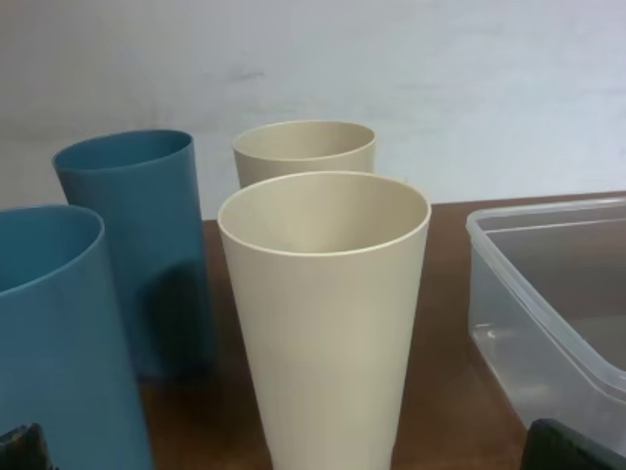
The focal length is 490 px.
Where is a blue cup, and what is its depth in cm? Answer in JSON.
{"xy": [128, 172], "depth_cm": 28.2}
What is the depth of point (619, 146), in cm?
60.0
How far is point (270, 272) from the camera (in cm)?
18.4
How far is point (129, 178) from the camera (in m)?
0.284
